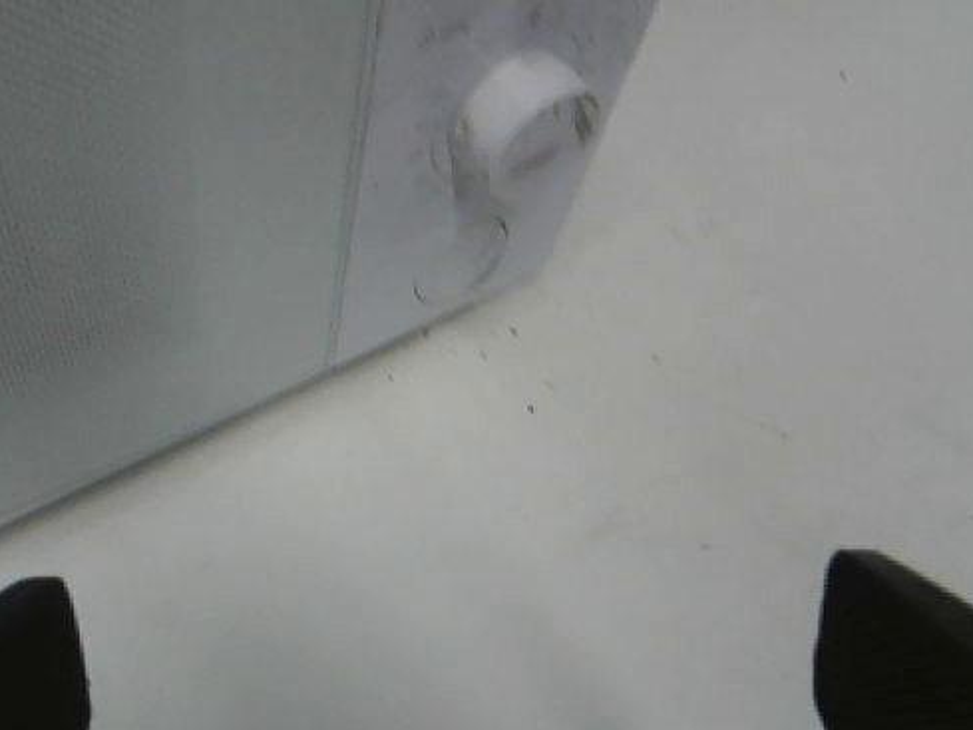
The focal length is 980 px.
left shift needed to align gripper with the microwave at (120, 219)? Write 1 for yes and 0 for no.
1
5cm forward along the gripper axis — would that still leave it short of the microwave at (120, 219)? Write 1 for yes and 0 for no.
1
